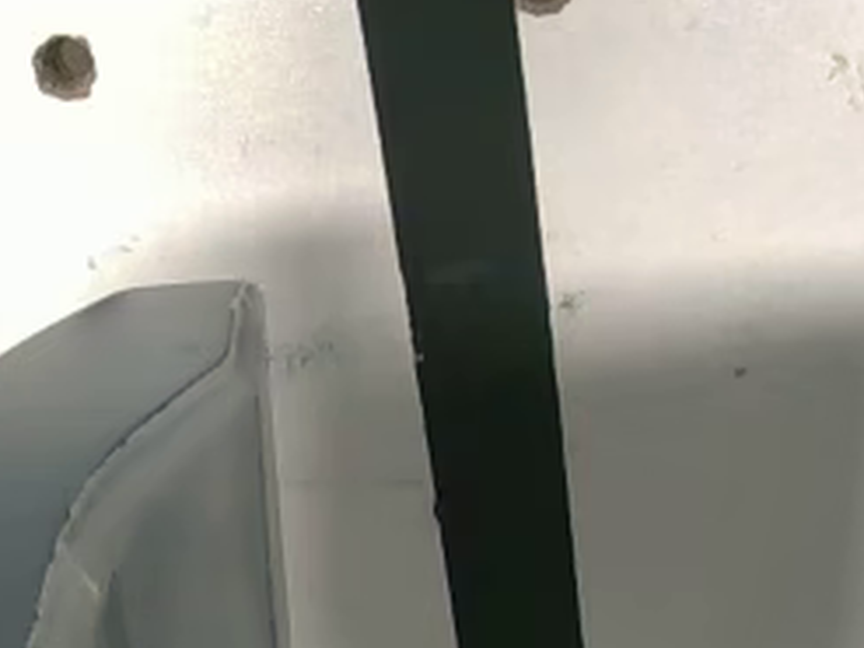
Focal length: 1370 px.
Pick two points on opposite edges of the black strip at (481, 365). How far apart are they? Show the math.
True span ≈ 1.9 cm
Edge pixels: (417, 373), (549, 358)
Apparent span = √((549 − 417)² + (373 − 358)²) = 133 px
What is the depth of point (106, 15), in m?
0.182
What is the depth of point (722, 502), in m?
0.207
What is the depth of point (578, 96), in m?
0.182
